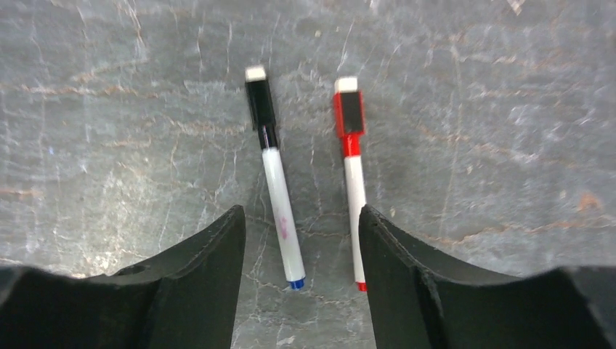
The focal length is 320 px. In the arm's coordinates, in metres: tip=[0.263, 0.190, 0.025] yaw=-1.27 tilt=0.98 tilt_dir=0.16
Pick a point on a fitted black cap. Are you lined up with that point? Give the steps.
Fitted black cap: pixel (260, 105)
Going straight down, the gripper lands at: (296, 209)
Offset right in the image ≈ -0.021 m
Offset up in the image ≈ 0.051 m
Image right, in the arm's axes = (cos(yaw), sin(yaw)) = (cos(-1.27), sin(-1.27)) = (0.296, -0.955)
Image up, in the arm's axes = (-sin(yaw), cos(yaw)) = (0.955, 0.296)
Move = offset right * image right + offset up * image up = -0.021 * (0.296, -0.955) + 0.051 * (0.955, 0.296) = (0.042, 0.035) m
New position = tip + move = (0.263, 0.190) + (0.042, 0.035) = (0.305, 0.225) m
Length of the move = sqrt(0.042^2 + 0.035^2) = 0.055 m
Lined up (within 0.02 m)? 0.055 >= 0.02, so no
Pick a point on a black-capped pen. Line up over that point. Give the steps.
Black-capped pen: pixel (280, 211)
Going straight down, the gripper lands at: (296, 209)
Offset right in the image ≈ -0.010 m
Offset up in the image ≈ -0.001 m
Image right, in the arm's axes = (cos(yaw), sin(yaw)) = (cos(-1.27), sin(-1.27)) = (0.296, -0.955)
Image up, in the arm's axes = (-sin(yaw), cos(yaw)) = (0.955, 0.296)
Move = offset right * image right + offset up * image up = -0.010 * (0.296, -0.955) + (-0.001) * (0.955, 0.296) = (-0.004, 0.009) m
New position = tip + move = (0.263, 0.190) + (-0.004, 0.009) = (0.259, 0.199) m
Length of the move = sqrt((-0.004)^2 + 0.009^2) = 0.010 m
Lined up before moving (within 0.02 m)? 0.010 < 0.02, so yes
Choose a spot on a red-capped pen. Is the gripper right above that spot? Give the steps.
Red-capped pen: pixel (354, 182)
Going straight down, the gripper lands at: (296, 209)
Offset right in the image ≈ 0.029 m
Offset up in the image ≈ 0.014 m
Image right, in the arm's axes = (cos(yaw), sin(yaw)) = (cos(-1.27), sin(-1.27)) = (0.296, -0.955)
Image up, in the arm's axes = (-sin(yaw), cos(yaw)) = (0.955, 0.296)
Move = offset right * image right + offset up * image up = 0.029 * (0.296, -0.955) + 0.014 * (0.955, 0.296) = (0.022, -0.024) m
New position = tip + move = (0.263, 0.190) + (0.022, -0.024) = (0.285, 0.166) m
Length of the move = sqrt(0.022^2 + (-0.024)^2) = 0.033 m
Lined up (within 0.02 m)? 0.033 >= 0.02, so no
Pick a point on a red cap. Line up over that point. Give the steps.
Red cap: pixel (350, 116)
Going straight down, the gripper lands at: (296, 209)
Offset right in the image ≈ 0.026 m
Offset up in the image ≈ 0.047 m
Image right, in the arm's axes = (cos(yaw), sin(yaw)) = (cos(-1.27), sin(-1.27)) = (0.296, -0.955)
Image up, in the arm's axes = (-sin(yaw), cos(yaw)) = (0.955, 0.296)
Move = offset right * image right + offset up * image up = 0.026 * (0.296, -0.955) + 0.047 * (0.955, 0.296) = (0.053, -0.011) m
New position = tip + move = (0.263, 0.190) + (0.053, -0.011) = (0.316, 0.179) m
Length of the move = sqrt(0.053^2 + (-0.011)^2) = 0.054 m
Lined up before moving (within 0.02 m)? 0.054 >= 0.02, so no
